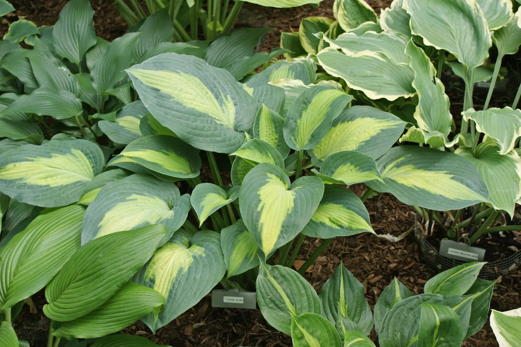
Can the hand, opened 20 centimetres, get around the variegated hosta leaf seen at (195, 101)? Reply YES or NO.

YES

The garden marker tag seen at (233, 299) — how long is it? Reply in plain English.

Maybe 8.3 centimetres.

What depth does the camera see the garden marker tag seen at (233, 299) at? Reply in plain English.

Roughly 109.3 centimetres from the viewpoint.

